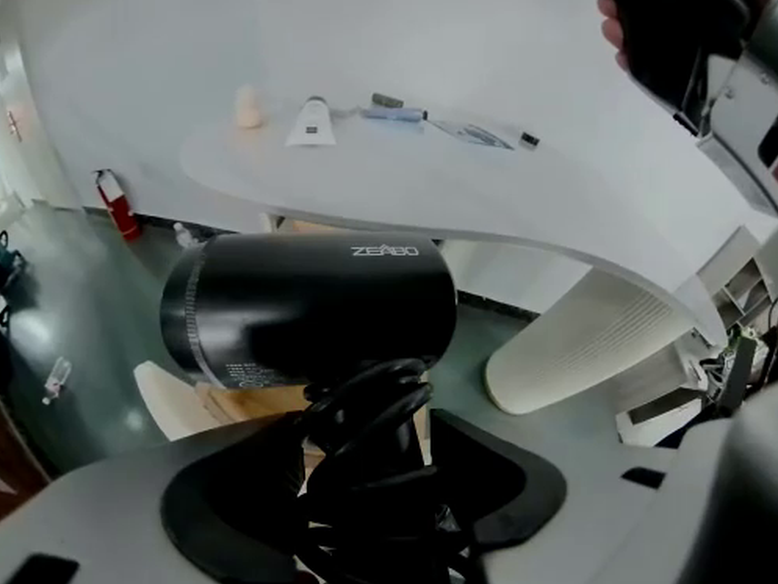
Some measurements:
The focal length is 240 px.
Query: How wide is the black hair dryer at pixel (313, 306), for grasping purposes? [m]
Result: about 0.067 meters
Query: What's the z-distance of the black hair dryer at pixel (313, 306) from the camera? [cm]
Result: about 9.5 centimeters
